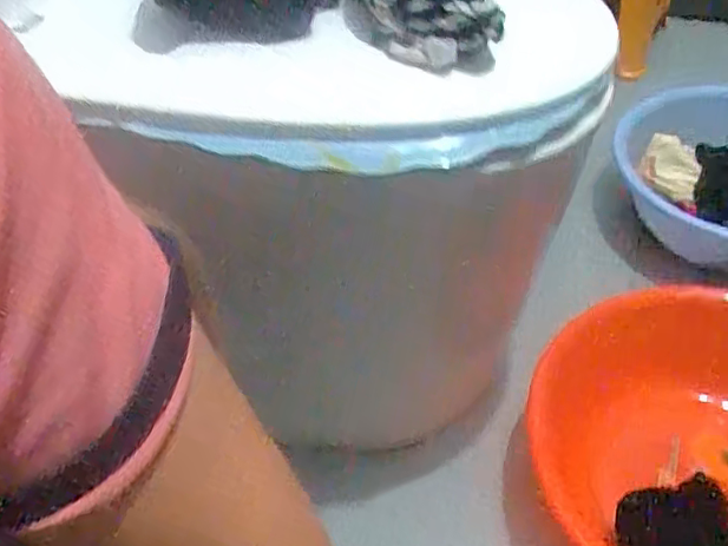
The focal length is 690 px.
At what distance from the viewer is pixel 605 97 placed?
47.4cm

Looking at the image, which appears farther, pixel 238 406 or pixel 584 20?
pixel 584 20

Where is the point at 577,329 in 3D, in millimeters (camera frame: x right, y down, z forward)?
(229, 61, 723)

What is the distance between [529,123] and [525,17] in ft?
1.17

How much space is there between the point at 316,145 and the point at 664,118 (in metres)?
0.84

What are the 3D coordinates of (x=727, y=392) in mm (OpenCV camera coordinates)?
(379, 125, 695)

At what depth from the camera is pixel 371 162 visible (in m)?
0.44

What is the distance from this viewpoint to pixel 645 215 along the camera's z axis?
861 mm

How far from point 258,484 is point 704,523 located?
1.597 ft

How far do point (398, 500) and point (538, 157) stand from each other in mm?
438

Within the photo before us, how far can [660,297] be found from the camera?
70.3cm

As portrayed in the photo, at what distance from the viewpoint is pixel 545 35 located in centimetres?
76.5

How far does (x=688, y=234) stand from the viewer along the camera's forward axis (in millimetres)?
846

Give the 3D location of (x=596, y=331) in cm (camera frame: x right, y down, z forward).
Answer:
(24.9, 6.3, 72.0)

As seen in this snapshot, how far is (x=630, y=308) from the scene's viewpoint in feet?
2.34

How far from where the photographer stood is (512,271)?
2.417 feet

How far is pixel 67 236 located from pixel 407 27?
0.35m

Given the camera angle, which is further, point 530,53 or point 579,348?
point 530,53

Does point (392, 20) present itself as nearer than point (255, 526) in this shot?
No

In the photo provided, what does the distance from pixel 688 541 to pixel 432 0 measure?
50.6 centimetres

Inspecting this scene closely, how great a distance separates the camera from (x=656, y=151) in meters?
0.89

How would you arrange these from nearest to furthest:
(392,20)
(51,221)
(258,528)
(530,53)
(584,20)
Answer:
(51,221) < (258,528) < (392,20) < (584,20) < (530,53)

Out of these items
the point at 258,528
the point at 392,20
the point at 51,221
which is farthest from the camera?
the point at 392,20
